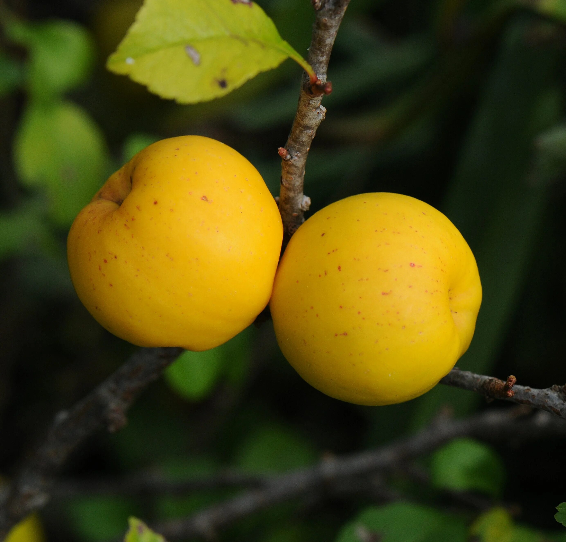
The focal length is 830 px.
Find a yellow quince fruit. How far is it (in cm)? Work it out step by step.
Pixel: (178, 246)
Endpoints: (101, 324), (254, 168)
Apparent span = sqrt((254 - 101)**2 + (324 - 168)**2) = 219 px
Physical span ~ 4.1 cm
Distance = focal length * physical span / apparent span = 830 * 4.1 / 219 = 15.5 cm
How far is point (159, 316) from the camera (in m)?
0.156
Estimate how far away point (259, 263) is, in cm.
15.8
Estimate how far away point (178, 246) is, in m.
0.153
